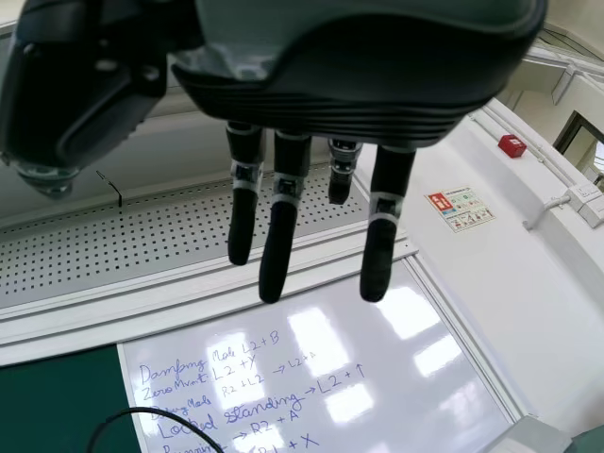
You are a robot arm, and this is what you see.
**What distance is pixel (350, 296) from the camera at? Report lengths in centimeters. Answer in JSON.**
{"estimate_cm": 79.6}

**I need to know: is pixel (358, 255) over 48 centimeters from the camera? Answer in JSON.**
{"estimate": true}

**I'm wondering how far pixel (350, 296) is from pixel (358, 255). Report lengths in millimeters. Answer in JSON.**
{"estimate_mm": 120}

